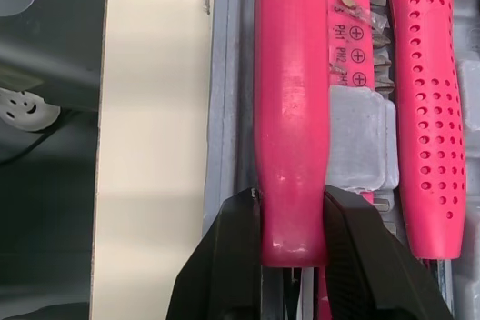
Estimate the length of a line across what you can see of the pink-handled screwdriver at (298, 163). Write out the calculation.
Actual span: about 1.8 cm
Opposite edges: (256, 163), (326, 163)
Span in the image = 326 - 256 = 70 px
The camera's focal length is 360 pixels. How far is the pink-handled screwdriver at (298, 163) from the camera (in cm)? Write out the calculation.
Depth = focal length * actual span / span in the image = 360 * 1.8 / 70 = 9.3 cm
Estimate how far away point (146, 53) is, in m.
0.123
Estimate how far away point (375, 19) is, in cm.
11.2
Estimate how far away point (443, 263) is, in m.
0.107
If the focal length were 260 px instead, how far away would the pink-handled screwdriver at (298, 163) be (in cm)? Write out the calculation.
Depth = focal length * actual span / span in the image = 260 * 1.8 / 70 = 6.7 cm
